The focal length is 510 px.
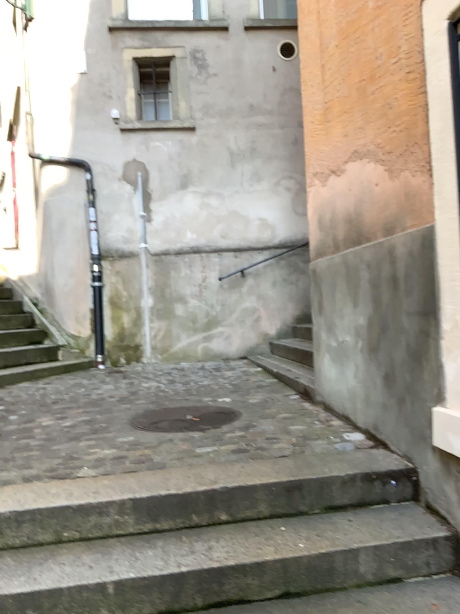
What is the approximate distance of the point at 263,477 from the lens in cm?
216

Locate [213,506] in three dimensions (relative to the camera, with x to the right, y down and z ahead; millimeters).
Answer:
(-73, 824, 2098)

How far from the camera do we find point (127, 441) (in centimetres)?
275

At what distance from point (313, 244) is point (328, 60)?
3.56 feet

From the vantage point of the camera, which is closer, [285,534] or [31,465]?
[285,534]

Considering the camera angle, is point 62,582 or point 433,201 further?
point 433,201

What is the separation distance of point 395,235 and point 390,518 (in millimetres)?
1197

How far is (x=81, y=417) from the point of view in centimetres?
336

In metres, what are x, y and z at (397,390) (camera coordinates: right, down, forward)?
(0.76, 0.39, 2.33)

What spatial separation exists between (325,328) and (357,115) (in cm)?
128

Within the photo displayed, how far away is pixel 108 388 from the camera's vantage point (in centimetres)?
438

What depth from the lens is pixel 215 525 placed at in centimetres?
206

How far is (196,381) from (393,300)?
2.46m

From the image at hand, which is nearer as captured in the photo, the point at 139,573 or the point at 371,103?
the point at 139,573

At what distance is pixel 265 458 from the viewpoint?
2377mm

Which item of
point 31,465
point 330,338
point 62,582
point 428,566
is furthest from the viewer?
point 330,338

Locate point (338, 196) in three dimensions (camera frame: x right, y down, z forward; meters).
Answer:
(0.62, -0.63, 2.96)

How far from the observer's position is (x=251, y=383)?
4.17 meters

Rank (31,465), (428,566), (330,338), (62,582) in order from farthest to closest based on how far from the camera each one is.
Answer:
(330,338) → (31,465) → (428,566) → (62,582)

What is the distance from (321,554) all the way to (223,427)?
1165mm

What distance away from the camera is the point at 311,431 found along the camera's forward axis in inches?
109

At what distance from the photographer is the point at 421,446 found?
7.04ft

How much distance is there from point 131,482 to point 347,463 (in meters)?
0.95
